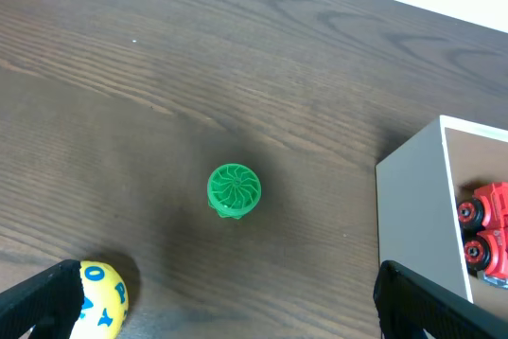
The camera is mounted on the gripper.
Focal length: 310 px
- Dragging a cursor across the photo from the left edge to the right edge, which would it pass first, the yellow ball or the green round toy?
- The yellow ball
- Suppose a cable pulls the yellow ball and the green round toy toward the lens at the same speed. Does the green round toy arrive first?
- No
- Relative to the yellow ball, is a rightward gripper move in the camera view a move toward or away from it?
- Away from
